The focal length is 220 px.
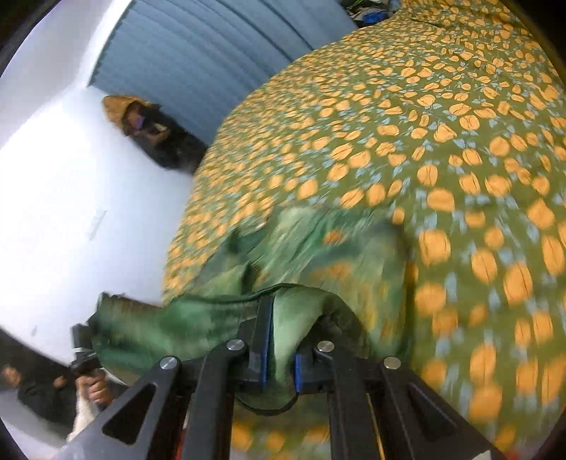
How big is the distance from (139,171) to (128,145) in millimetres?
372

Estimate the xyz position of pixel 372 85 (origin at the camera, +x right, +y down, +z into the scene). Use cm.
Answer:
(26.8, -45.7, 45.8)

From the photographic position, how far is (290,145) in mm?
569

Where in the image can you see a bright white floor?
(53, 212)

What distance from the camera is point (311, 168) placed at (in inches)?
17.95

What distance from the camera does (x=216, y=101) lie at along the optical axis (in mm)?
1965

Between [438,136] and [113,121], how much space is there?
2.74 metres

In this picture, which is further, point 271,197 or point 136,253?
point 136,253

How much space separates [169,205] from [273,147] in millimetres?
1969

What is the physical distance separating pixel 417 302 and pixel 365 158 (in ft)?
0.92

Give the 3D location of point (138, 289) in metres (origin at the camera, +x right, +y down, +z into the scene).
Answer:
(-1.296, 0.411, 1.683)

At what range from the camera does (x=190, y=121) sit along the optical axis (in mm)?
2181

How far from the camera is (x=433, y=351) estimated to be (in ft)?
0.54

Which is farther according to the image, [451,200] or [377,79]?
[377,79]

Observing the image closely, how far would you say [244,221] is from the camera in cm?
54.2

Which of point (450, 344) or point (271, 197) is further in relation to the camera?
point (271, 197)

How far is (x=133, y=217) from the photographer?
1.80 metres

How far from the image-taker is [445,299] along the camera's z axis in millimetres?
178
